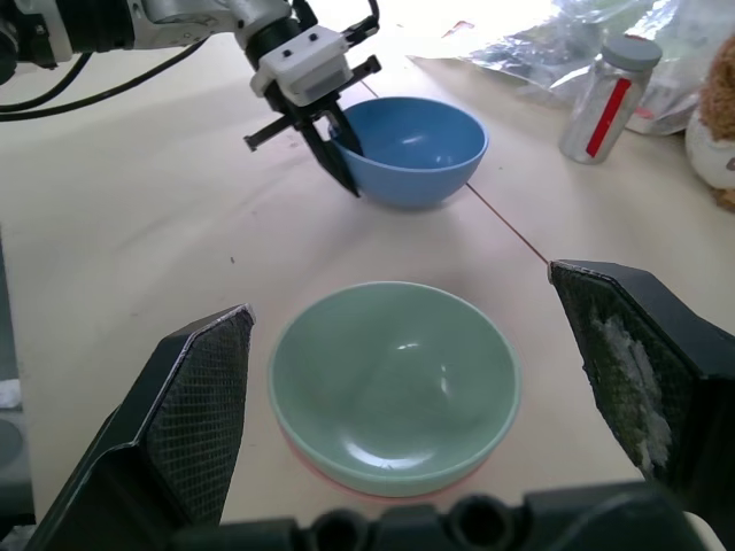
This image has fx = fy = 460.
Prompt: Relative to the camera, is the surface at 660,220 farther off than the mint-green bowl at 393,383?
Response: yes

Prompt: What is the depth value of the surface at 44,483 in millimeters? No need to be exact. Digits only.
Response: 248

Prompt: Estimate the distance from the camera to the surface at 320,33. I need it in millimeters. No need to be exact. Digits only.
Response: 294

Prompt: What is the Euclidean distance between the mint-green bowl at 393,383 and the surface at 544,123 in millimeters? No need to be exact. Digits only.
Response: 378

